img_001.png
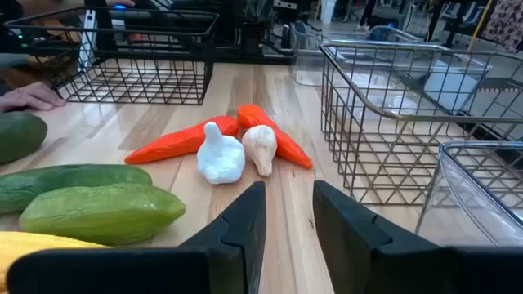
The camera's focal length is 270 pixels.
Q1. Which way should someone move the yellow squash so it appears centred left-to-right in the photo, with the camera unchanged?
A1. right

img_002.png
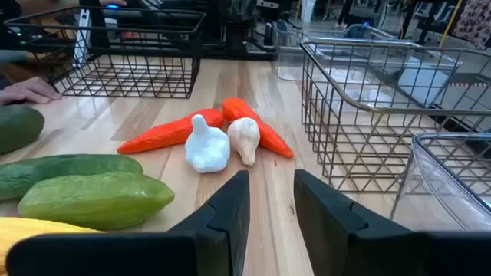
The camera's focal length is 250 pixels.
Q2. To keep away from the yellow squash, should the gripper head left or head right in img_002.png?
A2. right

